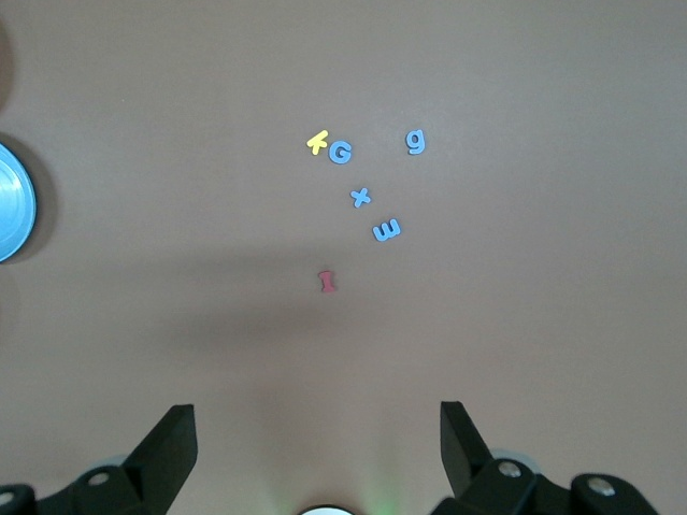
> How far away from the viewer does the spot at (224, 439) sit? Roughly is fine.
27 inches
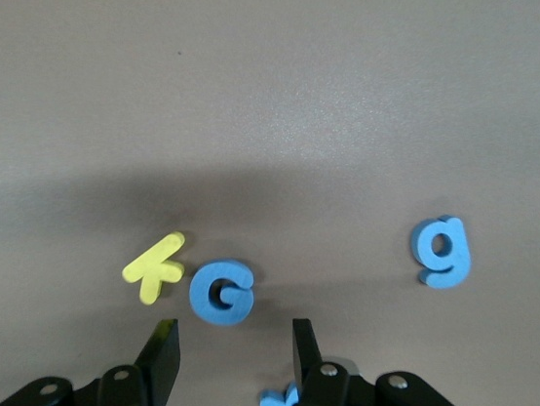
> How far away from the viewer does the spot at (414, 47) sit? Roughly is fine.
7 inches
